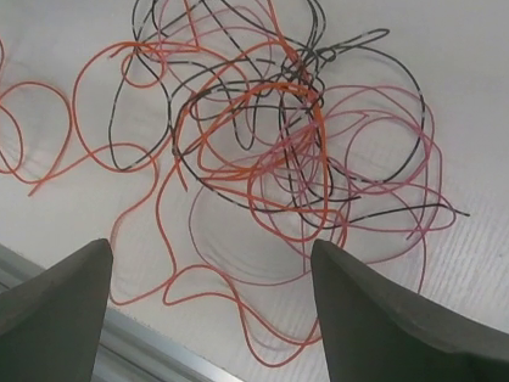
remaining stroke from fingertips to the knot at pixel [319, 118]: 5.8 in
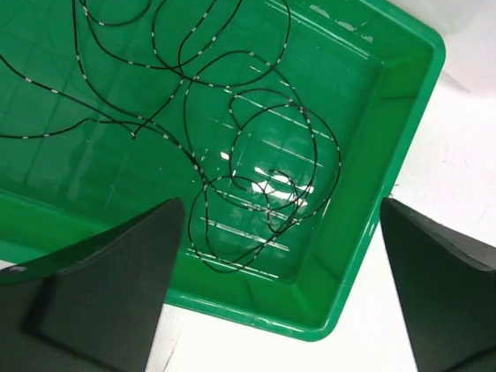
remaining stroke from fingertips to the green tray at pixel [415, 98]: 4.7 in
